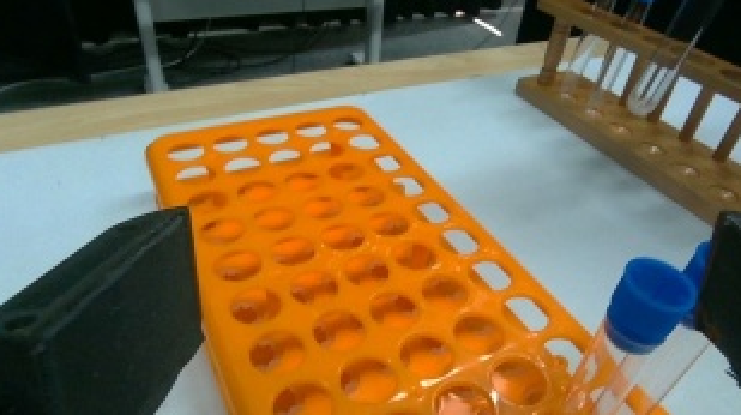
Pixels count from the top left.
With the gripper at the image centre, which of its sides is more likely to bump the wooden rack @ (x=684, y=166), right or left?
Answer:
right
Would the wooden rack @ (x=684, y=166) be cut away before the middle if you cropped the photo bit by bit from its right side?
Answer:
yes
